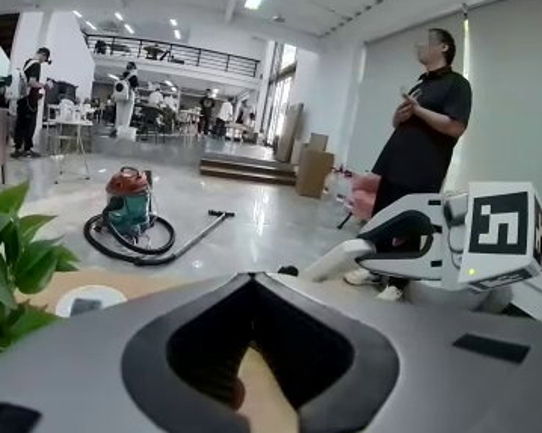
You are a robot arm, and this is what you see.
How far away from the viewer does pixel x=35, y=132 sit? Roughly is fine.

~2.7 metres.

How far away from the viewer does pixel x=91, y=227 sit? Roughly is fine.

~1.4 metres.

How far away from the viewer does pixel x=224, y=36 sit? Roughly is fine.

~4.0 metres.

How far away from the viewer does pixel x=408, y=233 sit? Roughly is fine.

~0.3 metres.

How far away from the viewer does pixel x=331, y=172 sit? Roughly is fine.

~3.3 metres.

